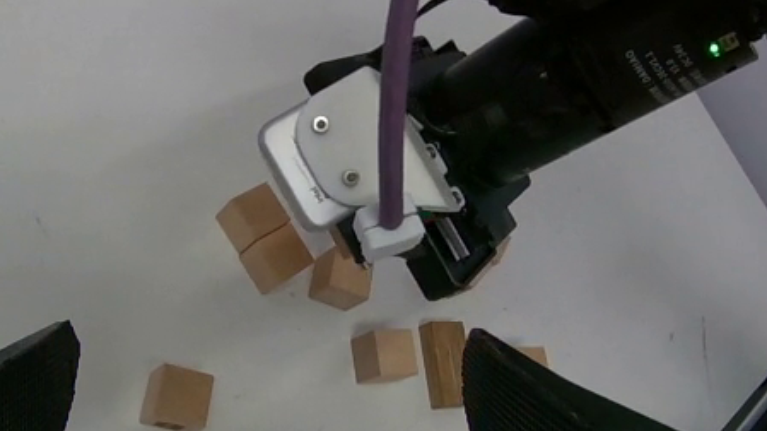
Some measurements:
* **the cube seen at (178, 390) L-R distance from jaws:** 5.6 cm left
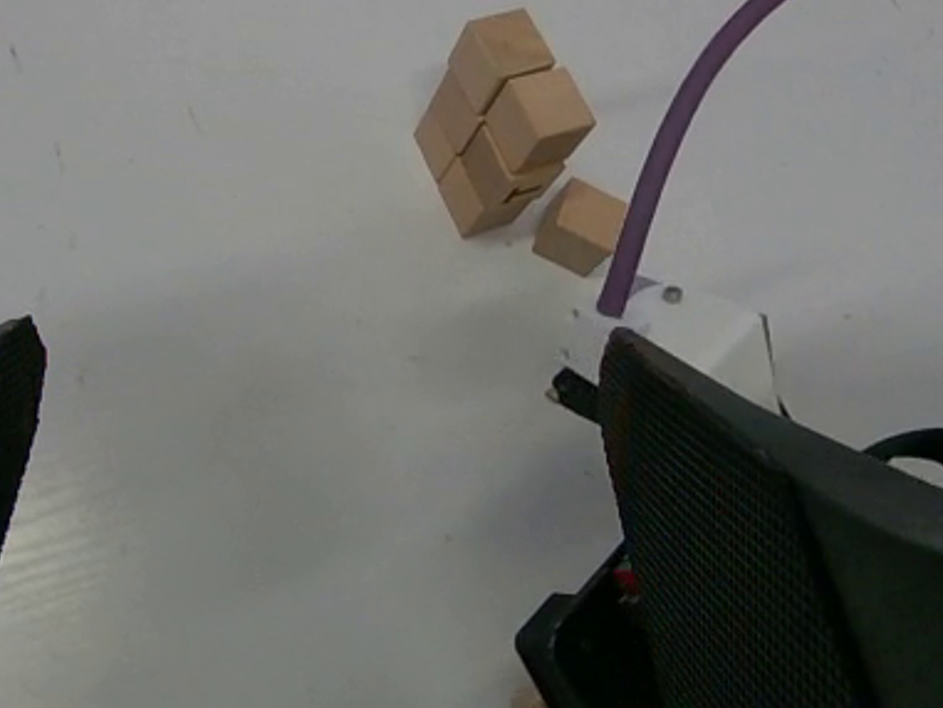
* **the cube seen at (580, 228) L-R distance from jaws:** 10.8 cm right
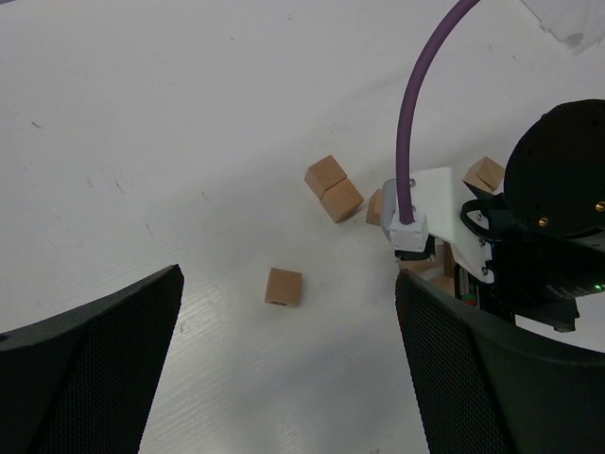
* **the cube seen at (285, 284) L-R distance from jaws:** 1.0 cm left
